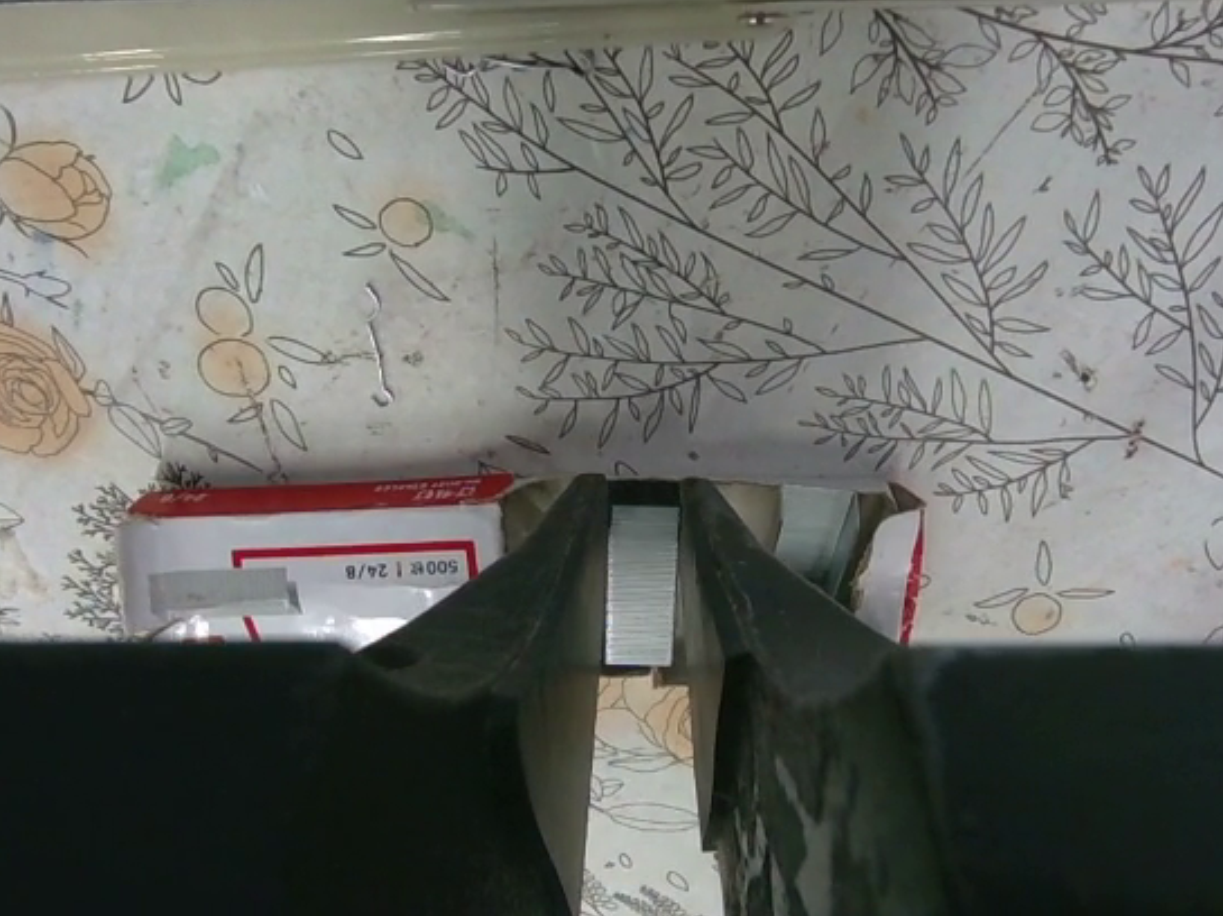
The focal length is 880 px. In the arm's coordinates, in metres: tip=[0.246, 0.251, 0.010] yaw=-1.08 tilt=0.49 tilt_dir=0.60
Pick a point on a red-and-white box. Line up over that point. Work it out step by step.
Red-and-white box: at (342, 562)
Where the gripper would land: (644, 493)
Offset right in the image ≈ -0.050 m
Offset up in the image ≈ -0.009 m
Image right, in the arm's axes = (cos(yaw), sin(yaw)) = (cos(-1.08), sin(-1.08)) = (0.471, -0.882)
Image up, in the arm's axes = (-sin(yaw), cos(yaw)) = (0.882, 0.471)
Move = offset right × image right + offset up × image up = -0.050 × (0.471, -0.882) + (-0.009) × (0.882, 0.471) = (-0.031, 0.040) m
New position = tip + move = (0.246, 0.251) + (-0.031, 0.040) = (0.215, 0.291) m
Length of the move = √((-0.031)² + 0.040²) = 0.051 m
Already lined up (within 0.02 m)? 0.051 ≥ 0.02, so no
